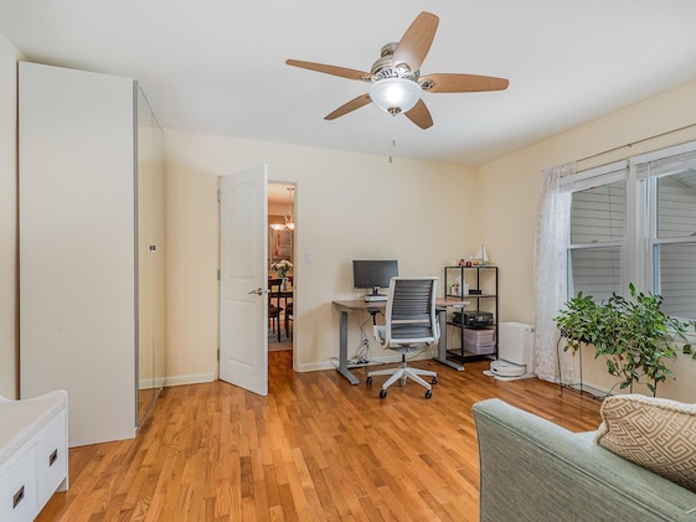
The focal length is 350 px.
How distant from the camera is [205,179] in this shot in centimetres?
352

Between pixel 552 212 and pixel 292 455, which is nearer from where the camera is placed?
pixel 292 455

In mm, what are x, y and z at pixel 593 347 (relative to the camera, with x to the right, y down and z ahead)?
(2206, 778, 3029)

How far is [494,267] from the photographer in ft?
13.7

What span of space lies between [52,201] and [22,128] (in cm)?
44

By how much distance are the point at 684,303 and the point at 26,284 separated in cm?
444

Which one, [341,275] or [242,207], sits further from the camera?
[341,275]

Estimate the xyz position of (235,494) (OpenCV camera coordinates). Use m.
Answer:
(-0.55, 1.15, 1.75)

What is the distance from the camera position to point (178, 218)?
11.3ft

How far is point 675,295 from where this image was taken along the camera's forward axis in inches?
101

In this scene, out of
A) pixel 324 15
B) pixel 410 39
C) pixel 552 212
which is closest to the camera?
pixel 410 39

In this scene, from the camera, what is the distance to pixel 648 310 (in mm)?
2409

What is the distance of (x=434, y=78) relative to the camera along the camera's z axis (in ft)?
6.03

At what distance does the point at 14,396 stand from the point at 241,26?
97.6 inches

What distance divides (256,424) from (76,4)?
2649 mm

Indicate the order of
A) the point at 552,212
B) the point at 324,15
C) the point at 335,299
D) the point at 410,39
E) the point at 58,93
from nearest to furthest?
the point at 410,39 → the point at 324,15 → the point at 58,93 → the point at 552,212 → the point at 335,299

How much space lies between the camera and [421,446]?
84.5 inches

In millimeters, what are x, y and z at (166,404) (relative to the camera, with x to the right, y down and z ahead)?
(-1465, 1170, 2898)

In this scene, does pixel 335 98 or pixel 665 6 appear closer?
pixel 665 6

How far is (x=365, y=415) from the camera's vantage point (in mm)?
2627

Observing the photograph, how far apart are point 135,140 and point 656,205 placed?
3.87m

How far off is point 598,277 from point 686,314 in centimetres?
73

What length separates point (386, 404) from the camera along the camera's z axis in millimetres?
2827
